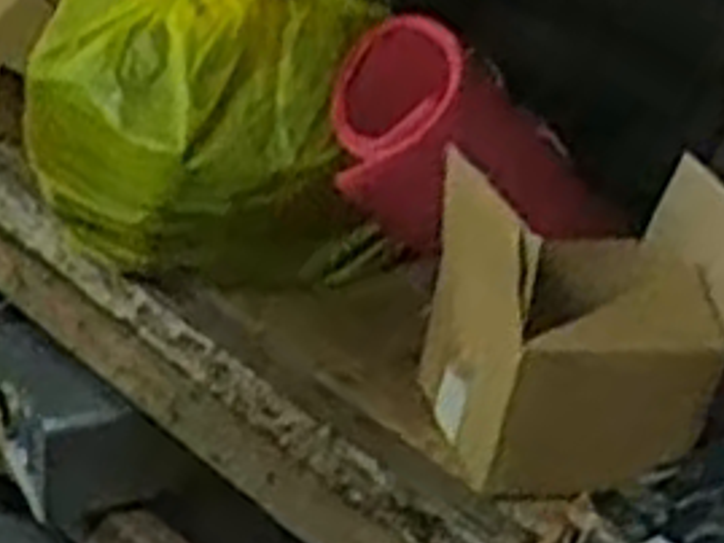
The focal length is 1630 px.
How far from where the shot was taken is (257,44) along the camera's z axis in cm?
108.6

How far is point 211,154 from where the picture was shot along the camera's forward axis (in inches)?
41.44

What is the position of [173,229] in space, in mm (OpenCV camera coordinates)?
(-122, -27, 1054)

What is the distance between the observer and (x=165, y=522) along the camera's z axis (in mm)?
1296

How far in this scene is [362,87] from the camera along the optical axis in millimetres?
1069

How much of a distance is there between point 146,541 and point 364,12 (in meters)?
0.453

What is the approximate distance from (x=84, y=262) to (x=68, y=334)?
0.062 m

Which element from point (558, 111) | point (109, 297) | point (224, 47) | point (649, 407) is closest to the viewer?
point (649, 407)

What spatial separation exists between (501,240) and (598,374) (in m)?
0.096

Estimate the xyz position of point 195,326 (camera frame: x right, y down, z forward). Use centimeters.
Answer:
(-11.5, 3.8, 111.9)

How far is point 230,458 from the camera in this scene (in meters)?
1.107

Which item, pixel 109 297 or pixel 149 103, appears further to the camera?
pixel 109 297

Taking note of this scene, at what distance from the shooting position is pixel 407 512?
0.999 meters

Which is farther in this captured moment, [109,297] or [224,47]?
[109,297]

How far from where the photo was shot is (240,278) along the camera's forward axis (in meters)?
1.081

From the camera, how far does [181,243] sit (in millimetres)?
1073

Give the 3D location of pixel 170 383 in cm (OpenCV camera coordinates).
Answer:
(-13.4, 7.9, 114.2)

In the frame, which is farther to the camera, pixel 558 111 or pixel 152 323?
pixel 558 111

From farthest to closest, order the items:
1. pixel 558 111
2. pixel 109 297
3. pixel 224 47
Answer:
pixel 558 111
pixel 109 297
pixel 224 47

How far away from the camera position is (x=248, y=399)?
1091 millimetres

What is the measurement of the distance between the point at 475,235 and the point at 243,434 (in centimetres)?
23.2

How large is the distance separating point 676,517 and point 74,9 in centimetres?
54.6

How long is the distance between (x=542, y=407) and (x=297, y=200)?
218 millimetres
